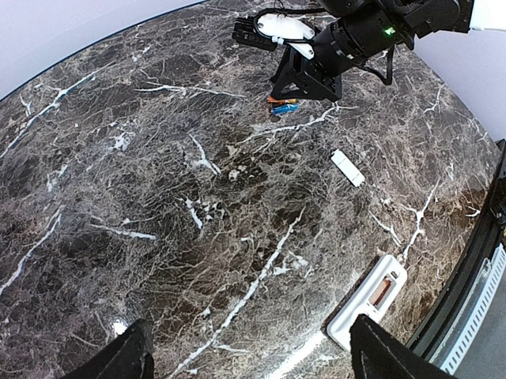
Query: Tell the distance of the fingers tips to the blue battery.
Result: Estimated at 0.346 m.
